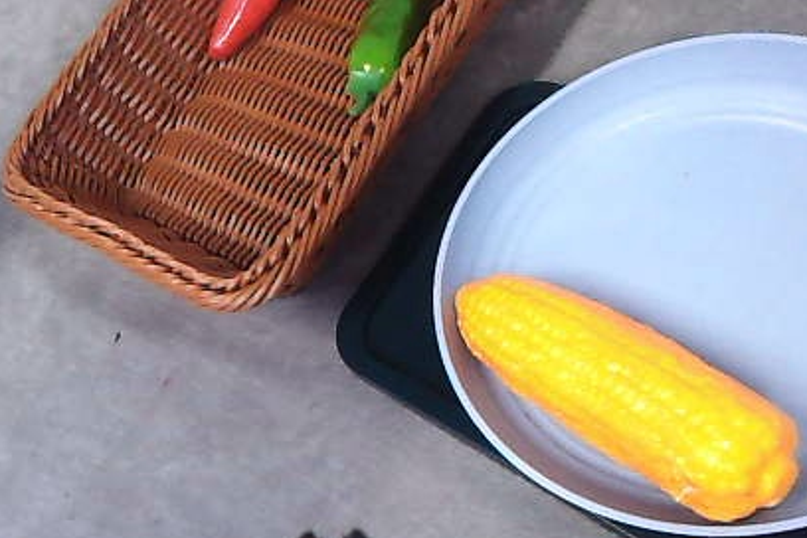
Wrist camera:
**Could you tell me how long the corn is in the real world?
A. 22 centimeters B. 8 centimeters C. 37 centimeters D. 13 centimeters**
D.

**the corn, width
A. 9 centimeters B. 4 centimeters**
B.

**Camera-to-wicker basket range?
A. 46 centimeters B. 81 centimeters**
A.

